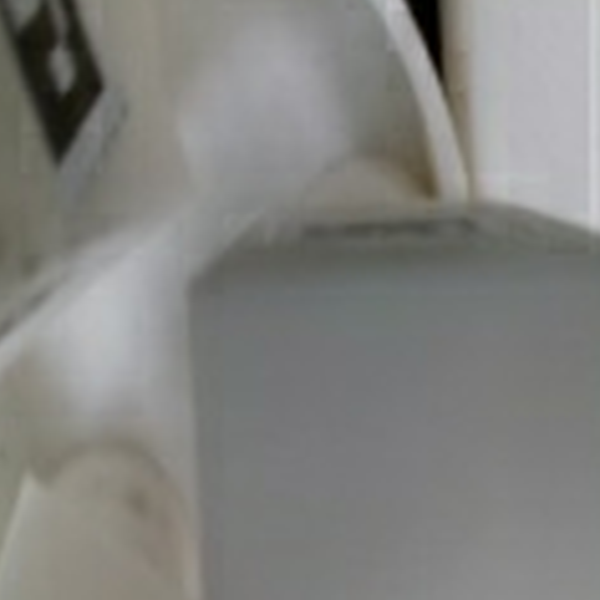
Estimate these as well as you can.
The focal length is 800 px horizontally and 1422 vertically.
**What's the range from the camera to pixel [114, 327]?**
around 6.0 inches

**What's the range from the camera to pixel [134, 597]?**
around 5.1 inches

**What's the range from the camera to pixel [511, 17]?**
around 4.5 inches

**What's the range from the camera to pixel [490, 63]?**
around 4.5 inches

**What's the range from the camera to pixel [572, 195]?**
around 4.7 inches

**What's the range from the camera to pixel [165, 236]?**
around 5.8 inches

